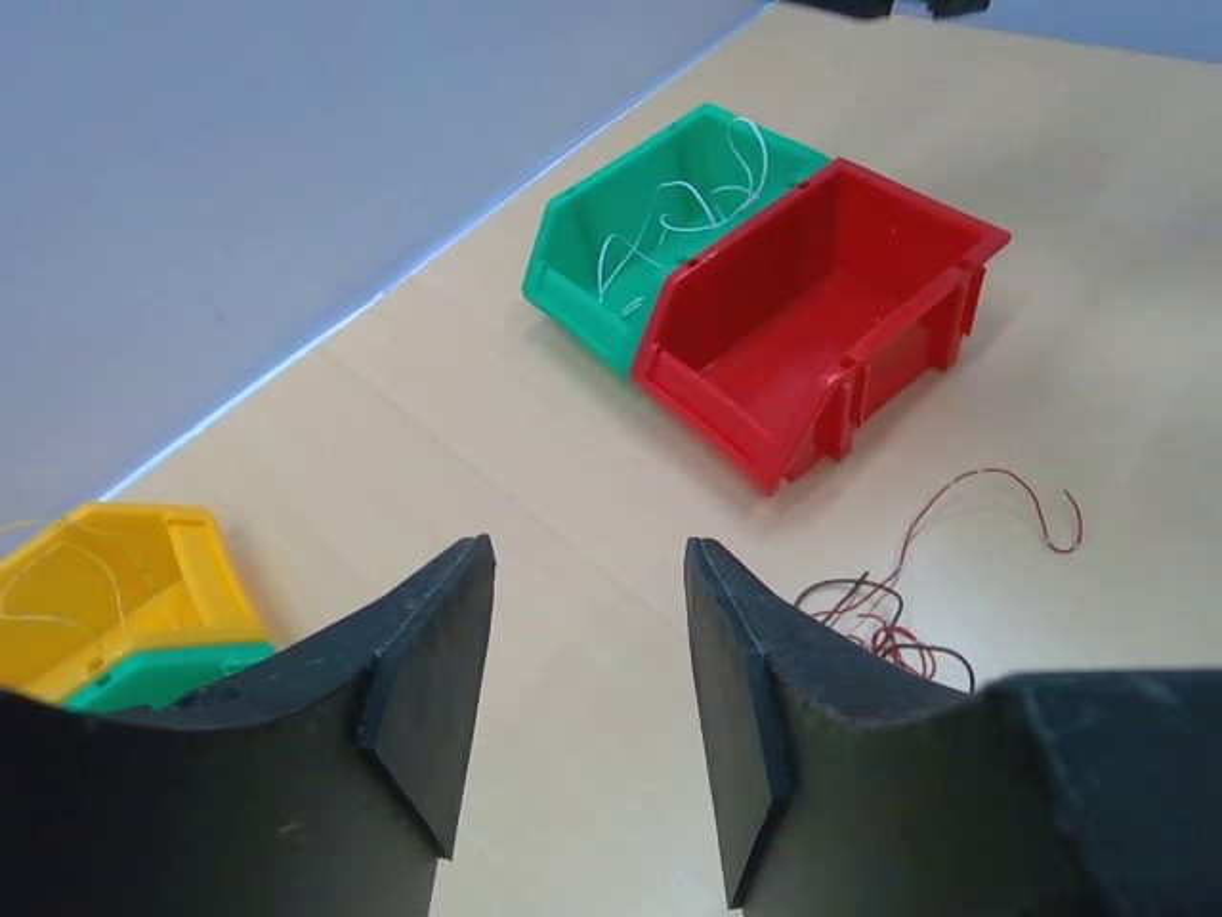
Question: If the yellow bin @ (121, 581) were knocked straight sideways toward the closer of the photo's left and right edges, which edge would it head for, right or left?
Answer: left

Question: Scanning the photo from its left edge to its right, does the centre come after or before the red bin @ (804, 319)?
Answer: before

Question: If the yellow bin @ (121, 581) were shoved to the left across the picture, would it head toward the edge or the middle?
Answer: the edge

